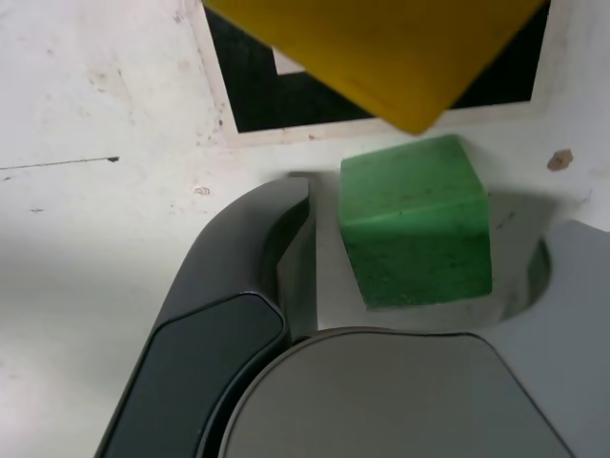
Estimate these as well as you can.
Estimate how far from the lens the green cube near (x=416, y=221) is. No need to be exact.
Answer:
about 4 inches
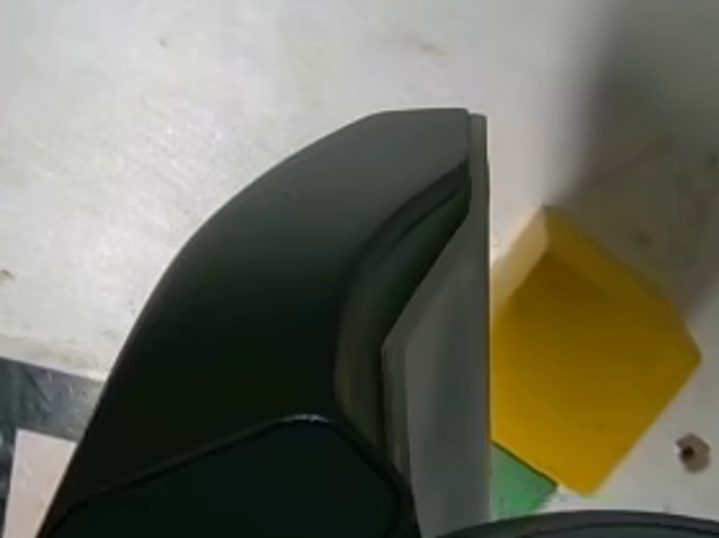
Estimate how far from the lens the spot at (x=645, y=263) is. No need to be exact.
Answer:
about 9 inches
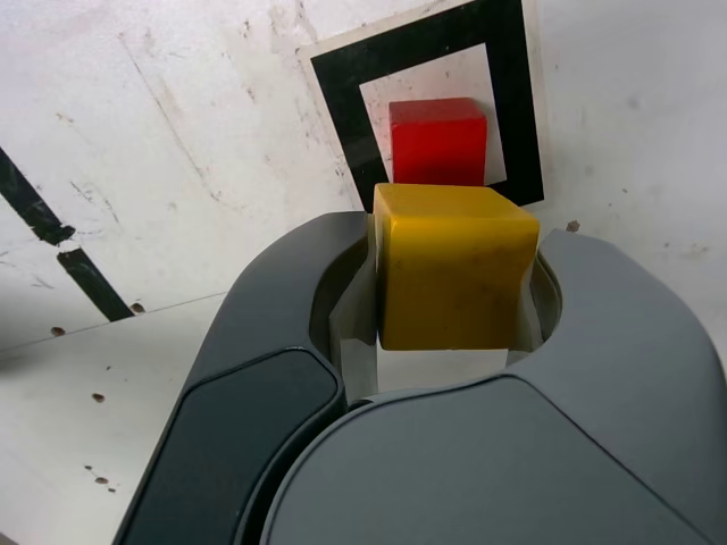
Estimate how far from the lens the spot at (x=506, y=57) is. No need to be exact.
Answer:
about 8 inches
